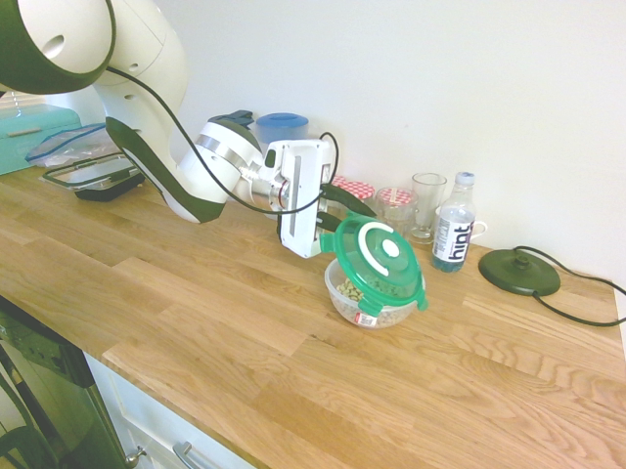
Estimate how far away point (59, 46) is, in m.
0.257
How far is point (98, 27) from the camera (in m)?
0.347
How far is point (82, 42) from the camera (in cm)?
27.6
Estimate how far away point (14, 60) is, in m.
0.242
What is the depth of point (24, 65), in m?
0.248
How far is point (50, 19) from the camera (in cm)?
24.5
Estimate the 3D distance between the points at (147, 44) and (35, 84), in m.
0.156
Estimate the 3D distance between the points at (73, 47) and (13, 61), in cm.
4.1
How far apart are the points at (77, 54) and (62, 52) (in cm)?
1.4
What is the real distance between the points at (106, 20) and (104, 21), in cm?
0.2
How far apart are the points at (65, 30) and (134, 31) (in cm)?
13.6
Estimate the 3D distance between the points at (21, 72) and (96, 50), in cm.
13.1
